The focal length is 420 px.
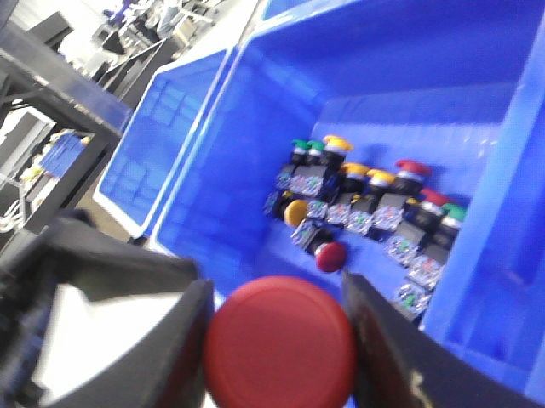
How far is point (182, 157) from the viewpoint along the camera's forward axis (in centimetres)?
59.8

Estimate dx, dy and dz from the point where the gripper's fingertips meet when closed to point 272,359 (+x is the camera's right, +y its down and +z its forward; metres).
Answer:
(-0.002, 0.006, -0.019)

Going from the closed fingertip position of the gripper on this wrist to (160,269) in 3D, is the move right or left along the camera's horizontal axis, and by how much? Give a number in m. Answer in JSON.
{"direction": "left", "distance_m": 0.055}

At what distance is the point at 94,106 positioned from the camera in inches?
37.05

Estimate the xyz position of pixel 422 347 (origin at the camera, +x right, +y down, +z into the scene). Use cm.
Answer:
(2.8, 2.8, 7.8)

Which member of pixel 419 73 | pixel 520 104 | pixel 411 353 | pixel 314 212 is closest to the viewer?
pixel 411 353

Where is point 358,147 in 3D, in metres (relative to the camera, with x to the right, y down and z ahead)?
(0.117, -0.062, 0.553)

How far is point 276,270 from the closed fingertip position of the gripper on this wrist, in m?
0.47

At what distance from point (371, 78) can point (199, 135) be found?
0.23 m

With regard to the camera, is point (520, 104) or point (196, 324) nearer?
point (196, 324)

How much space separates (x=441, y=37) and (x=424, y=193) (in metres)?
0.15

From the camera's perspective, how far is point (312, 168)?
1.676 feet

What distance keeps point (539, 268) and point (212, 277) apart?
424 mm

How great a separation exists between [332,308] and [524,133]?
17.0cm

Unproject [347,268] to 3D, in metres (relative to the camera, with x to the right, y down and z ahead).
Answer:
(0.090, 0.085, 0.483)

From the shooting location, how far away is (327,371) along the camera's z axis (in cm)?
9.7

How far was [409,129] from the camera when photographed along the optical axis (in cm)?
49.7

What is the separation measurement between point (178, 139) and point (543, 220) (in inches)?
34.05

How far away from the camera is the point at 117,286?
209 mm

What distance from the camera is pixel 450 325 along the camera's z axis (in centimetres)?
20.3

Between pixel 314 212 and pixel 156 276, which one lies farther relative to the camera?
pixel 314 212

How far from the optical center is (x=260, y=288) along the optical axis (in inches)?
4.15

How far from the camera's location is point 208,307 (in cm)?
10.2

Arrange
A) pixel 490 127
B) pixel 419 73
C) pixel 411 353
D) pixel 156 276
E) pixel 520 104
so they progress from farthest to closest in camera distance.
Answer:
1. pixel 419 73
2. pixel 490 127
3. pixel 520 104
4. pixel 156 276
5. pixel 411 353

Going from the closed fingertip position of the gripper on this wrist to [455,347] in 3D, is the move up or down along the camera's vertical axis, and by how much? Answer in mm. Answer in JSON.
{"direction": "down", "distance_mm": 43}

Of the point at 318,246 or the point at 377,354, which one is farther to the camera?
the point at 318,246

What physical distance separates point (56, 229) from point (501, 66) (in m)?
0.40
